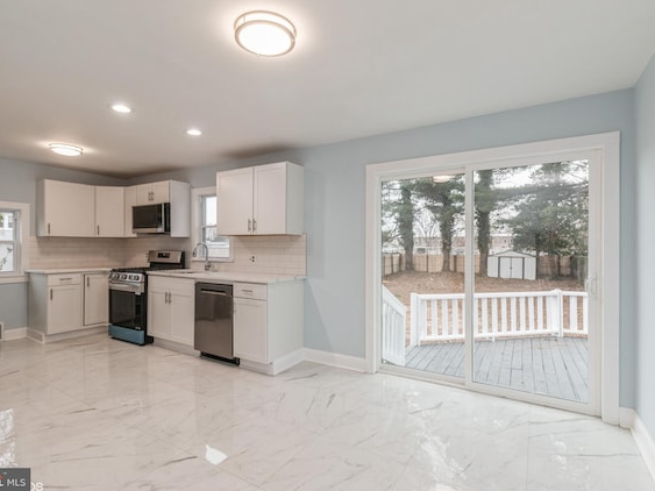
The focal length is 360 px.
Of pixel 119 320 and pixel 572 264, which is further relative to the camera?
pixel 119 320

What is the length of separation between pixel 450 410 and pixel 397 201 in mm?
1994

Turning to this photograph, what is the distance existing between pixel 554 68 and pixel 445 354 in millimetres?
2529

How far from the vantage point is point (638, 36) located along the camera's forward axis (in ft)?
6.61

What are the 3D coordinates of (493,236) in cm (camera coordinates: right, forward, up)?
(149, 321, 8)

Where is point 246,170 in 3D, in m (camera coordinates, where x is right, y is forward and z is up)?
(-0.95, 4.14, 0.88)

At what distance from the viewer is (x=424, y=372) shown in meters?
3.54

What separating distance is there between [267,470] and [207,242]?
3584 mm

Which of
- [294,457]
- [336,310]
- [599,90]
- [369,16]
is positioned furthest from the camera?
[336,310]

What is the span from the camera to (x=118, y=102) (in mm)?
2890

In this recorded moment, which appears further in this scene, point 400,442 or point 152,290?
point 152,290

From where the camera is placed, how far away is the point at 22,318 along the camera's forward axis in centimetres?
491

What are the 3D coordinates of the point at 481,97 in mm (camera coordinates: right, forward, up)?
(1189, 2782, 1151)

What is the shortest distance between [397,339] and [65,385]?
3.21 metres

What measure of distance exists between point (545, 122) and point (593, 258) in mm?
1142

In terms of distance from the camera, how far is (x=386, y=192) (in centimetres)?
379

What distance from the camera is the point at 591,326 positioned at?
282 cm

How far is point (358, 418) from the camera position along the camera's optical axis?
2.71 m

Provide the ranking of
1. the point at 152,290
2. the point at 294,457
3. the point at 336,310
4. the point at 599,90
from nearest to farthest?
the point at 294,457 → the point at 599,90 → the point at 336,310 → the point at 152,290

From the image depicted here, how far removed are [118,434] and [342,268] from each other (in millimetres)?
2420

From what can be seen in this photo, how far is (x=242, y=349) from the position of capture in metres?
3.75

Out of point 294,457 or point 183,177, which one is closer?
point 294,457

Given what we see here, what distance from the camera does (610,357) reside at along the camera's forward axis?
8.73ft
